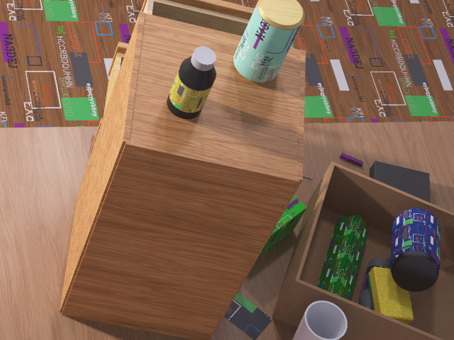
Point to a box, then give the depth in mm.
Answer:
[344, 256], 2200 mm

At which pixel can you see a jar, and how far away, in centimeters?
(416, 250), 212.1 centimeters

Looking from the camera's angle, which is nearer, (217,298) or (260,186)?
(260,186)

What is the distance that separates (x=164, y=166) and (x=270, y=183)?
0.144 m

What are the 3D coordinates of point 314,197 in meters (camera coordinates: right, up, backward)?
(0.151, -0.047, -2.261)

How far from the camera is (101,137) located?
1.981m

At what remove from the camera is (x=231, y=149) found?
68.34 inches

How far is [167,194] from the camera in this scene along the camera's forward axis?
5.829 ft

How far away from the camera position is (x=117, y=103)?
6.109ft

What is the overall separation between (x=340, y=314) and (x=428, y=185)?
16.33 inches

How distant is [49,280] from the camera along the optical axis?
2081mm

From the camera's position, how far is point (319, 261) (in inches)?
88.51

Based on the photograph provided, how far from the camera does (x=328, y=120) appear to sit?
3493 millimetres

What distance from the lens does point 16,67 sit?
329.9 centimetres

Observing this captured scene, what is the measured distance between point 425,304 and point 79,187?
627 mm

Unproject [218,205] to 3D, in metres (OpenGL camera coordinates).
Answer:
(-0.012, -0.048, -1.790)

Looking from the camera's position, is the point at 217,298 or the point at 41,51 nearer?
the point at 217,298

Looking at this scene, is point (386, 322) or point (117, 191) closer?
point (117, 191)

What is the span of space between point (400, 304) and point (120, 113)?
64.0 centimetres
